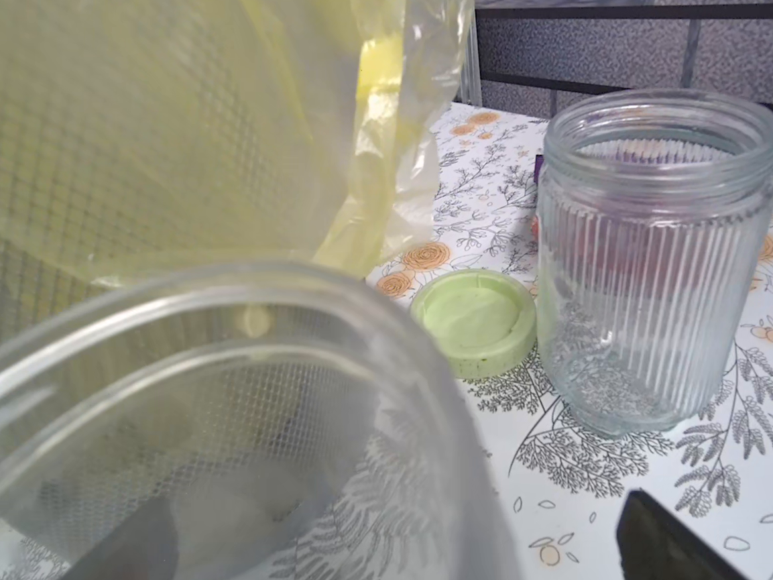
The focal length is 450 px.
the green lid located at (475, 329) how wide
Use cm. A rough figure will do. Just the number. 7
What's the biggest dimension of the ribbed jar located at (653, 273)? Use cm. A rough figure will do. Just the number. 14
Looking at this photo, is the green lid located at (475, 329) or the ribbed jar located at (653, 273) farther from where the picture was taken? green lid
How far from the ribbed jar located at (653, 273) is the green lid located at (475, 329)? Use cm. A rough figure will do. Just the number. 13
